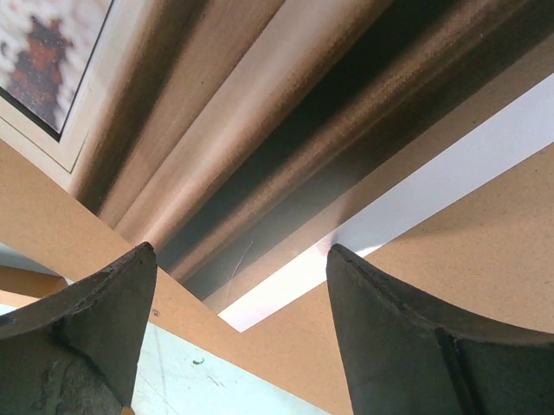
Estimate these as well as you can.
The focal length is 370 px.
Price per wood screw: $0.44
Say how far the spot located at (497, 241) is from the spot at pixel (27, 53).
roughly 0.195 m
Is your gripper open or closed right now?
It is open.
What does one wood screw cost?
$0.44
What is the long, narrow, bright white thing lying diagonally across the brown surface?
It looks like a flat white strip.
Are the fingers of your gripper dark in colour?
Yes, they are dark.
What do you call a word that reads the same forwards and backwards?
A word that reads the same in both directions is called a palindrome.
